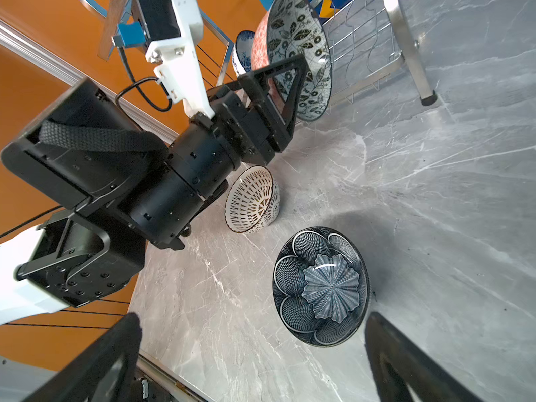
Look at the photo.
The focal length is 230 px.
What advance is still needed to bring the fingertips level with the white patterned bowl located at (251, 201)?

32.4 centimetres

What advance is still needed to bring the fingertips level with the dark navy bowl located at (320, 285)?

14.8 centimetres

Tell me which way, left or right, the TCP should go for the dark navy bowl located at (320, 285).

right

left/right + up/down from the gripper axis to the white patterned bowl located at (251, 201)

0.6 centimetres to the left, 11.5 centimetres down

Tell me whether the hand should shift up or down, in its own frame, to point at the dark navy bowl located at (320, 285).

down

